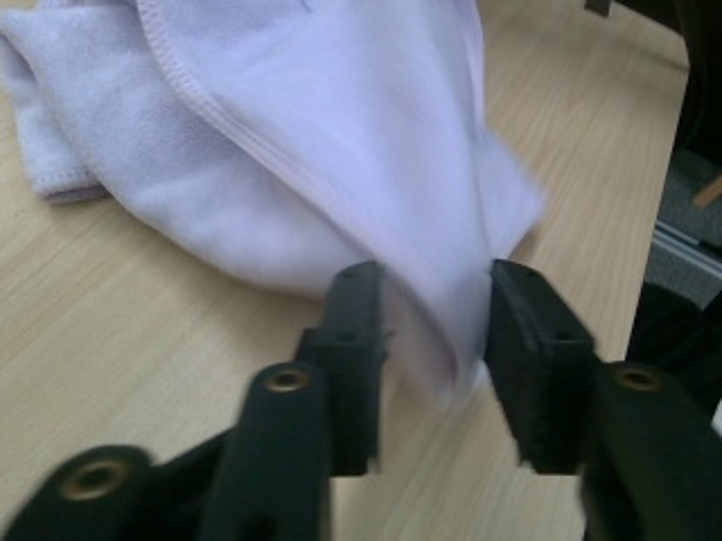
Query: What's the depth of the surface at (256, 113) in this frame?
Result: 4.8 inches or so.
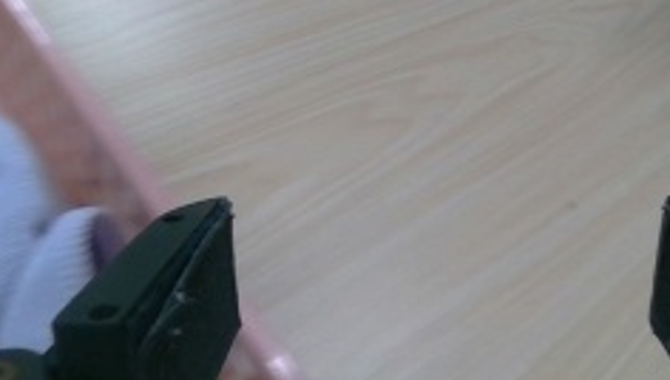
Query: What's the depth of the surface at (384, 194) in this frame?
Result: 11.5 inches or so.
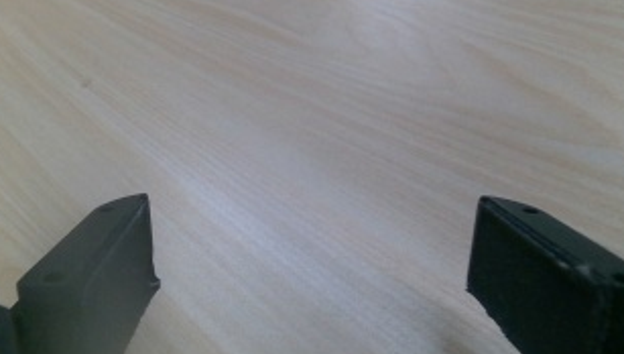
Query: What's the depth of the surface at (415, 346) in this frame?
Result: 4.9 inches or so.
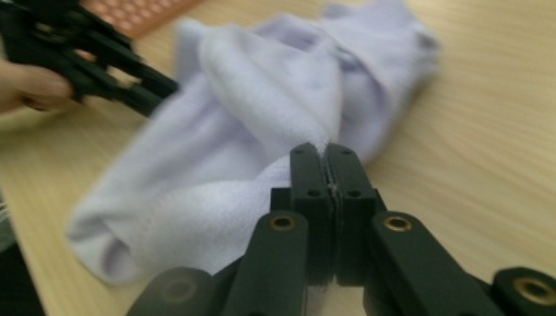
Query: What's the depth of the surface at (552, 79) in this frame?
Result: 9.4 inches or so.
